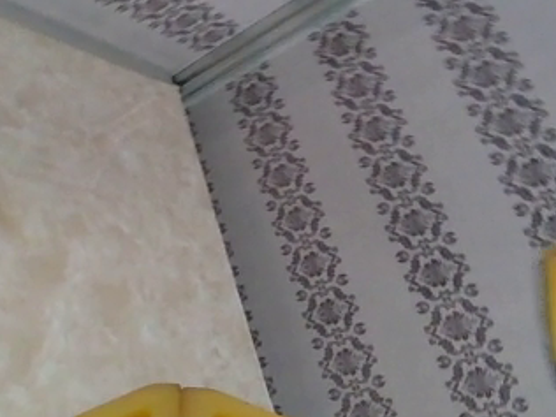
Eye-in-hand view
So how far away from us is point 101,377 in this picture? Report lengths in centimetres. Point 101,377 sits about 57.2 centimetres away.
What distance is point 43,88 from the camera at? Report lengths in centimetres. Its depth is about 65.4 centimetres.
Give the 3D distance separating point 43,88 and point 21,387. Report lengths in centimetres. roughly 29.9 centimetres
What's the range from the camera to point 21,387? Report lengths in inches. It's roughly 19.5 inches from the lens.
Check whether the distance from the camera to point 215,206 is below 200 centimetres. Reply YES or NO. YES
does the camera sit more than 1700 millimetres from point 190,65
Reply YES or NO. NO
